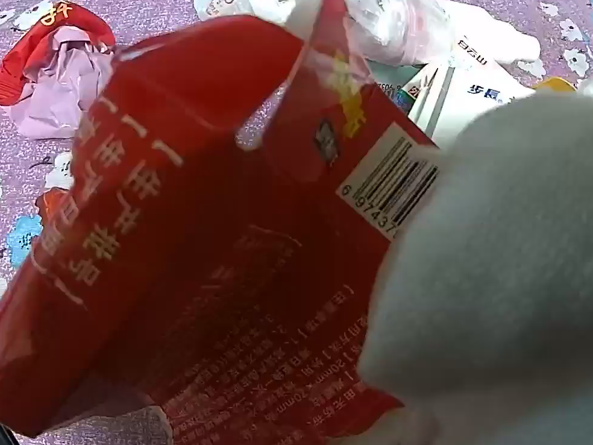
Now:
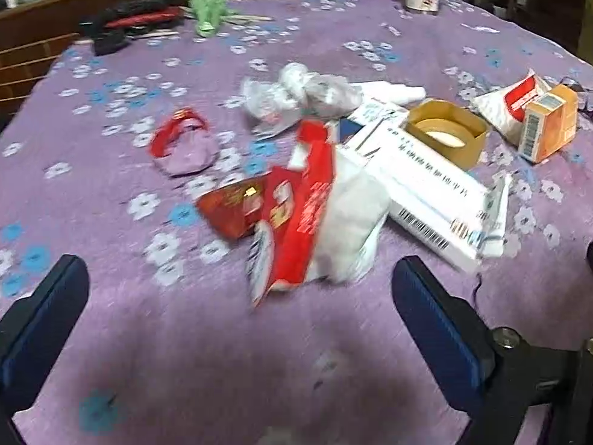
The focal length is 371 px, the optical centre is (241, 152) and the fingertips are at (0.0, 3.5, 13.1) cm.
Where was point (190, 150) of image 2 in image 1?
[61, 93]
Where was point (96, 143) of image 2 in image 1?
out of view
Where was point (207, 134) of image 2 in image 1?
[95, 59]
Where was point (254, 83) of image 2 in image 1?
out of view
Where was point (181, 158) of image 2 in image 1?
[40, 111]
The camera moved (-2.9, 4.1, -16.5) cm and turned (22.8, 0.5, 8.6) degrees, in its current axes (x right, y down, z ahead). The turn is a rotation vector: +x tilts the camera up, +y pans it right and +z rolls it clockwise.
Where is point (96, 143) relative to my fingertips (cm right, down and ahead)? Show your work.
Same point in image 1: out of view, so can't triangulate
Estimated depth ≈ 35.0 cm
Right of the camera ≈ -14.4 cm
Down from the camera ≈ -0.9 cm
From the fingertips = (right, down, depth) - fingertips = (-14.4, -0.9, 35.0) - (0.0, 3.5, 13.1) = (-14.4, -4.4, 21.9) cm
Would the fingertips close on that exact spot? no
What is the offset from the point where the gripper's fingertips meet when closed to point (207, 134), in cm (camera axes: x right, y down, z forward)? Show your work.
Same point in image 1: (95, 59)
Lens distortion: large, but it mostly cancels out here
With the camera's turn undone = (95, 59) rotated by (-22.8, -0.5, -8.6) degrees = (91, 231)
Disparity in x = 91 - 207 = -116 px
Pixels from centre = 91 - 241 = -150 px
Depth = (focal length × move right - pixels from centre × move ahead) / disparity = (371 × (-2.9) - (-150) × (-16.5)) / (-116) = (-1075.9 - 2475) / (-116) = -3550.9 / (-116) = 30.6 cm
Right of the camera = (x - centre x) × depth / focal length = (207 - 241) × 30.6 / 371 = -2.8 cm
Down from the camera = (y - centre y) × depth / focal length = (134 - 152) × 30.6 / 371 = -1.5 cm
From the fingertips = (right, down, depth) - fingertips = (-2.8, -1.5, 30.6) - (0.0, 3.5, 13.1) = (-2.8, -5.0, 17.5) cm
Would the fingertips close on that exact spot? no
